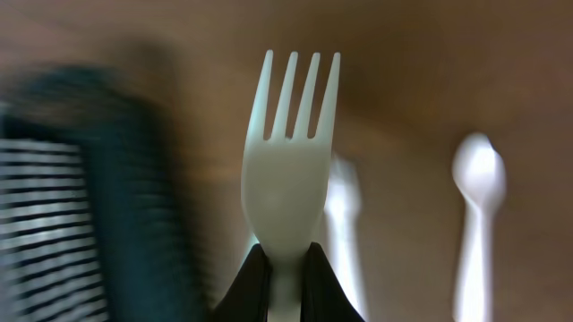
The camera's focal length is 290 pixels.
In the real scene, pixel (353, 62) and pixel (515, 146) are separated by 0.16 metres, point to point.
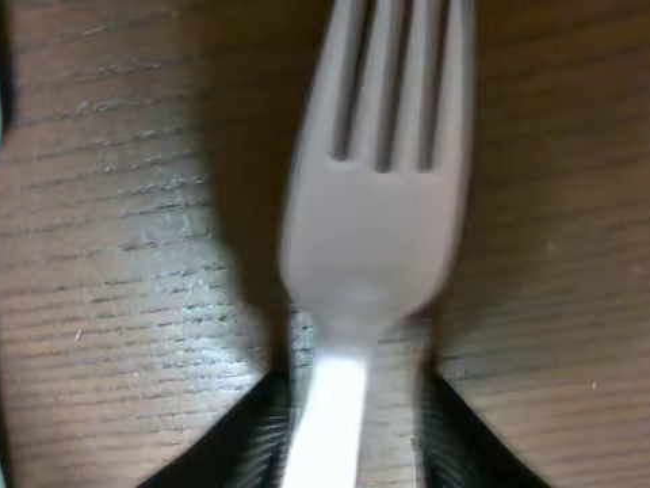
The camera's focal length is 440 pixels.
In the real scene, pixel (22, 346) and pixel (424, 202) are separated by 0.09 metres, point to point.
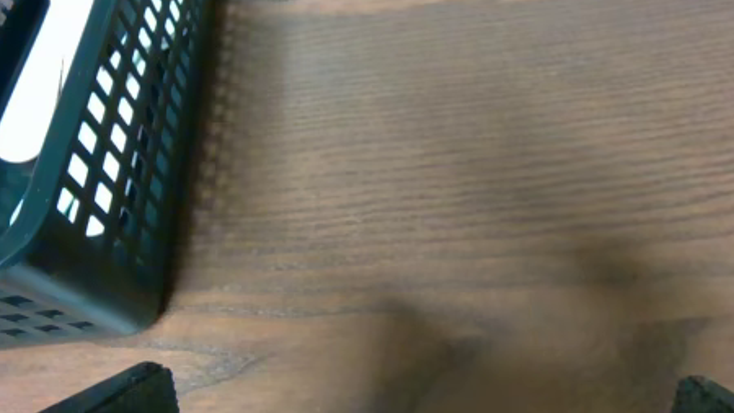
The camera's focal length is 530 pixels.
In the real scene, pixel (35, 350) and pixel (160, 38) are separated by 0.13 metres, point to point.
